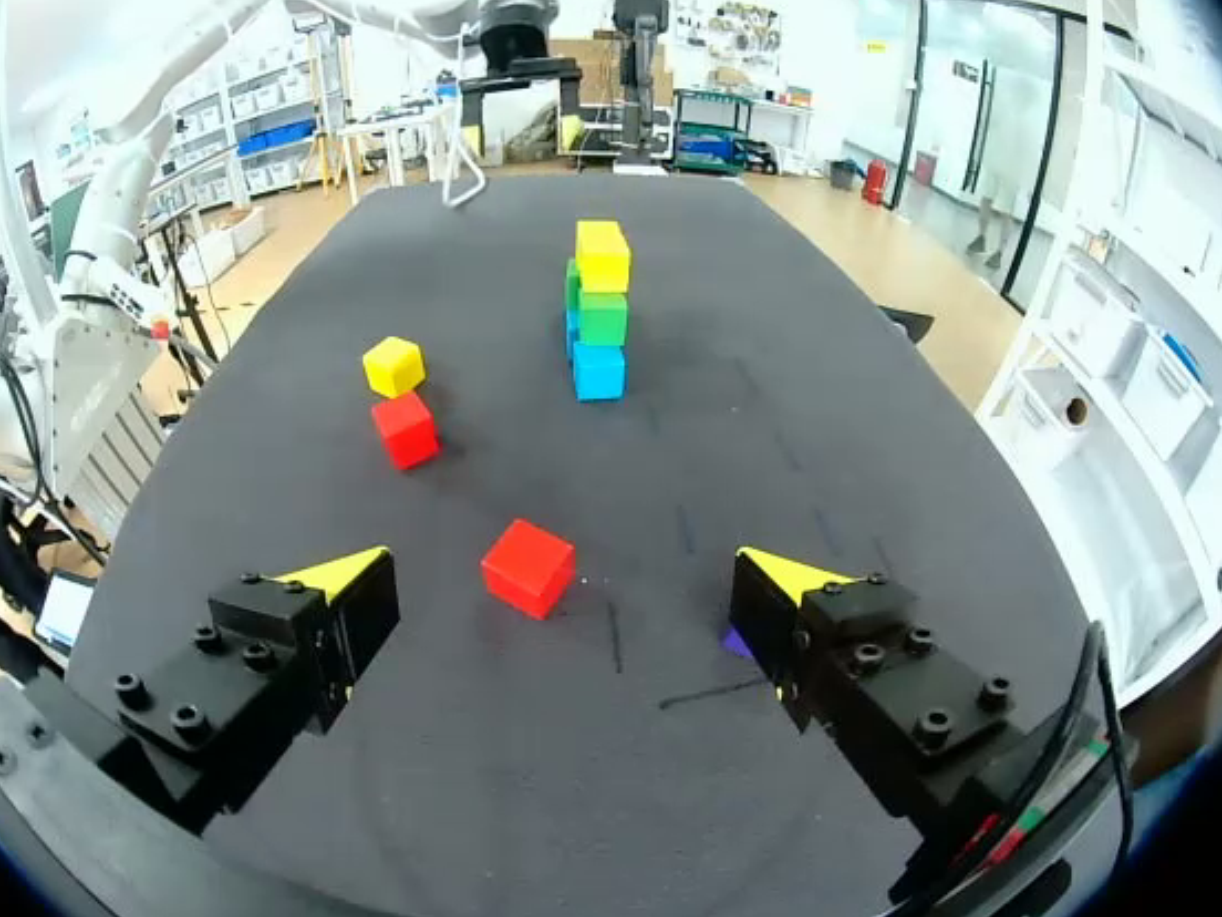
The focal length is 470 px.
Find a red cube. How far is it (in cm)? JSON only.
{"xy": [401, 419], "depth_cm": 25.4}
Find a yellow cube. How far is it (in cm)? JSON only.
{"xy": [397, 362], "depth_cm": 29.8}
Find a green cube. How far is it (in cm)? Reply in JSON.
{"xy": [603, 308], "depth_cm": 29.4}
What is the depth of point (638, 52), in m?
2.090
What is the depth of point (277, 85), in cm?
311.6
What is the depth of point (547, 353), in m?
0.355
